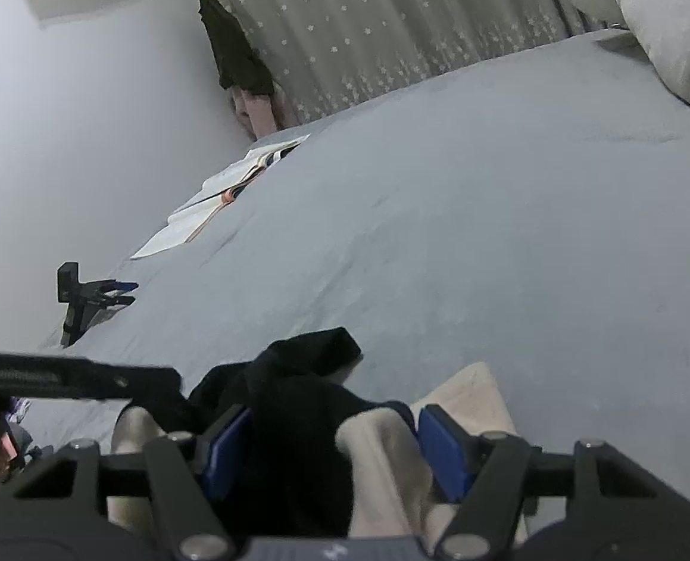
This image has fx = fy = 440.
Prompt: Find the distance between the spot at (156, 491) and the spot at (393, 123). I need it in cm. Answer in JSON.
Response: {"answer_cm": 101.7}

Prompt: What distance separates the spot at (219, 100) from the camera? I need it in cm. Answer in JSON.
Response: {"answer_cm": 242.2}

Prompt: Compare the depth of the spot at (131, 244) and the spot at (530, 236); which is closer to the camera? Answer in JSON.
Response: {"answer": "spot at (530, 236)"}

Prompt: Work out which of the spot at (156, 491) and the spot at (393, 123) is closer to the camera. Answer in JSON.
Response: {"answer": "spot at (156, 491)"}

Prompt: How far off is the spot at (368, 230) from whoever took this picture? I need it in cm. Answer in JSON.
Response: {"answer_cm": 52.8}

